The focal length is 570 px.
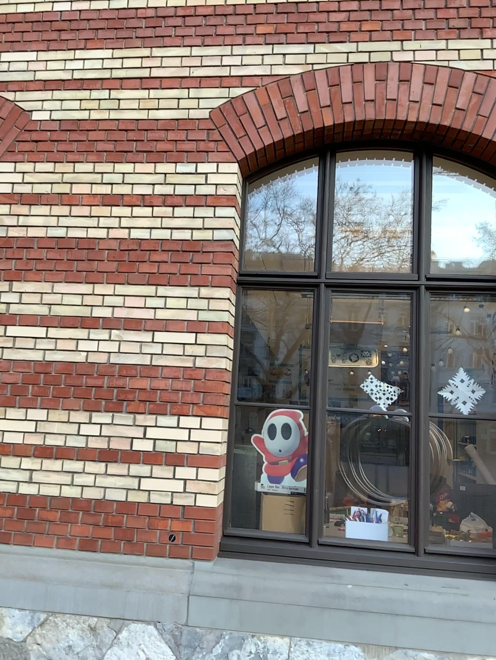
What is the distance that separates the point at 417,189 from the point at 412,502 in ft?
6.23

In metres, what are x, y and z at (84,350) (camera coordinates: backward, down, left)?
(-3.41, 0.12, 0.98)

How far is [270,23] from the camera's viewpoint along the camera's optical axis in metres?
3.59

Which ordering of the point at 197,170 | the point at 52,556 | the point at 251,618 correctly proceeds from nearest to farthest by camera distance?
the point at 251,618, the point at 52,556, the point at 197,170

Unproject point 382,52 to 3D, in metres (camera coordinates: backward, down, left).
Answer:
(-3.48, -1.71, -0.83)

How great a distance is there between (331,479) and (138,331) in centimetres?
145

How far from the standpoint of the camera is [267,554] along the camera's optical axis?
3227 mm

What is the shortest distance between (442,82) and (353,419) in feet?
6.90

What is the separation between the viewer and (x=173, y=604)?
3.05m

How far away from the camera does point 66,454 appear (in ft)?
10.9

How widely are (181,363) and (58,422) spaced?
0.81 m

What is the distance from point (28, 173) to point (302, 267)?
1858 millimetres

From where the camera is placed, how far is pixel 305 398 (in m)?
3.50

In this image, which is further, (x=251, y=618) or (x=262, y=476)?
(x=262, y=476)

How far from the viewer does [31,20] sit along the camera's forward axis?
3778 mm

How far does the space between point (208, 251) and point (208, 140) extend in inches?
28.0

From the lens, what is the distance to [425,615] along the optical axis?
292cm

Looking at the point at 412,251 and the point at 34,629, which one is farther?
the point at 412,251

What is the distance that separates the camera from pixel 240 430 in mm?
3603

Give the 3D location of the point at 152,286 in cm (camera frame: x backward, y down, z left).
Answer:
(-341, -27, 58)

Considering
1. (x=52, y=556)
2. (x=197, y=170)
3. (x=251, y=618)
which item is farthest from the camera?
(x=197, y=170)

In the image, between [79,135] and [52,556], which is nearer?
[52,556]

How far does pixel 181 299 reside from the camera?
338cm
